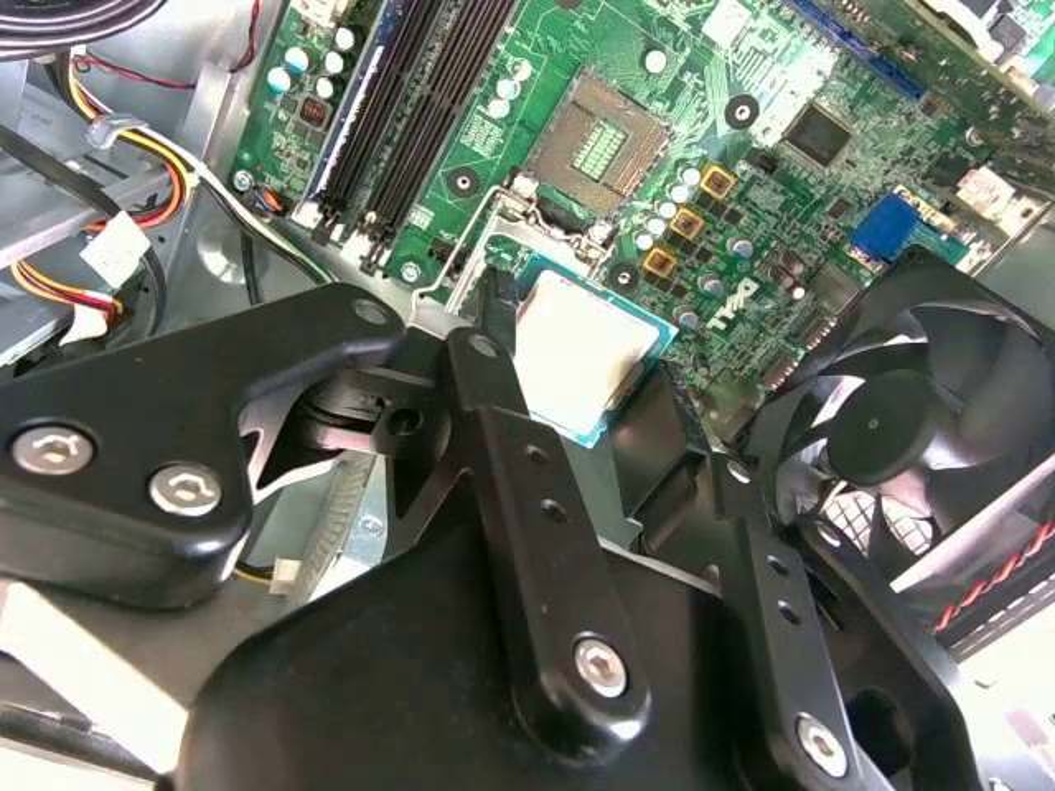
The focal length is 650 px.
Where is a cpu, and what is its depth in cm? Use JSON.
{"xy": [587, 355], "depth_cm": 15.0}
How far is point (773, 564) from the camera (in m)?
0.095
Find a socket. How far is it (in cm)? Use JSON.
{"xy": [607, 145], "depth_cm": 24.1}
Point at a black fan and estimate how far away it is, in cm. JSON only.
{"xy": [923, 429], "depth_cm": 17.5}
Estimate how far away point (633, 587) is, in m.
0.085
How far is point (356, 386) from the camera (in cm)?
10.3
